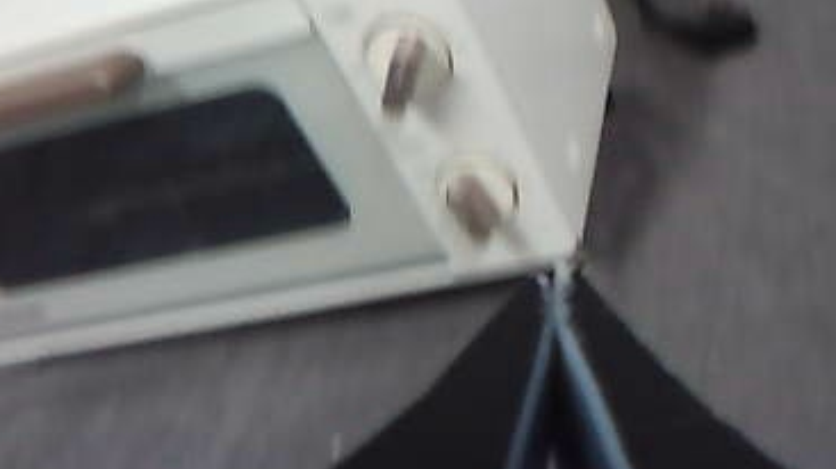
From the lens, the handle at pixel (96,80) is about 16.4 inches away.
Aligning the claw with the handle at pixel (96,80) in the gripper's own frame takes 7.4 inches left and 2.8 inches down.
